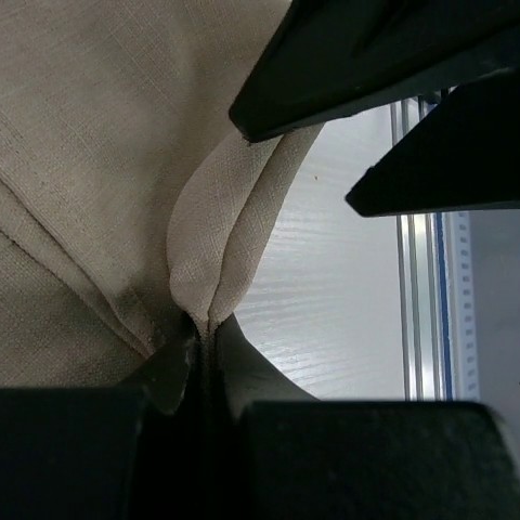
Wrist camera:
> Need the left-right offset of the cloth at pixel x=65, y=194 wrt the fingertips. Use metres. No need to be exact.
Left 0.04 metres
